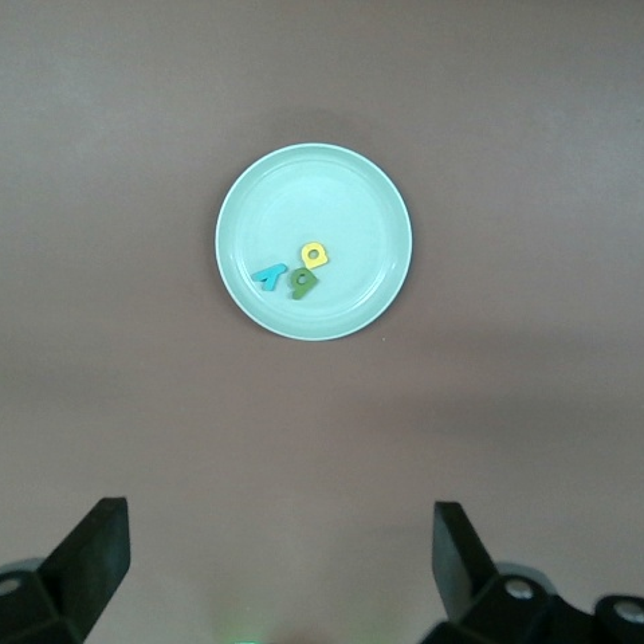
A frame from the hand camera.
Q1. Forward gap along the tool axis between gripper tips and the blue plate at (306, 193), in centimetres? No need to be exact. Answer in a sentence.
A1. Along the tool axis, the blue plate at (306, 193) sits beyond the tool tip by 39 centimetres.

